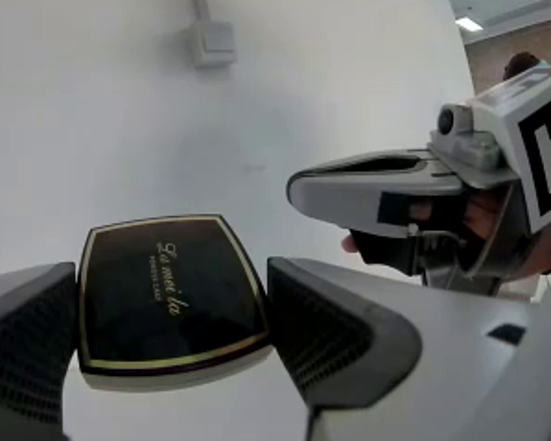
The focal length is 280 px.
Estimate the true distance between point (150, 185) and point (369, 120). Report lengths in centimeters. ~62 cm
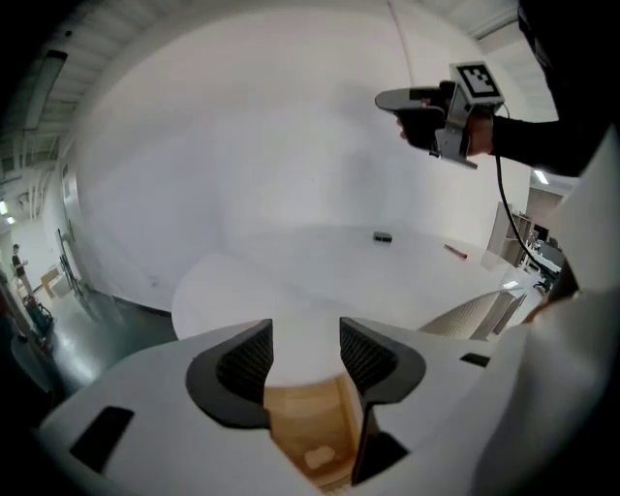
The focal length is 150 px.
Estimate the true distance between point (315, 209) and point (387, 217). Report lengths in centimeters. ~37 cm
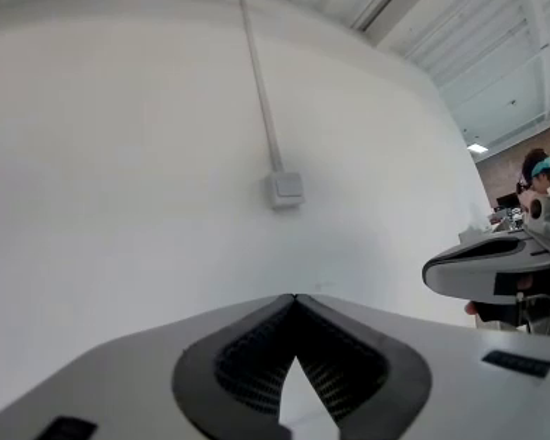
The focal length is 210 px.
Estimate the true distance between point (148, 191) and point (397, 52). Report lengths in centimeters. ~191 cm
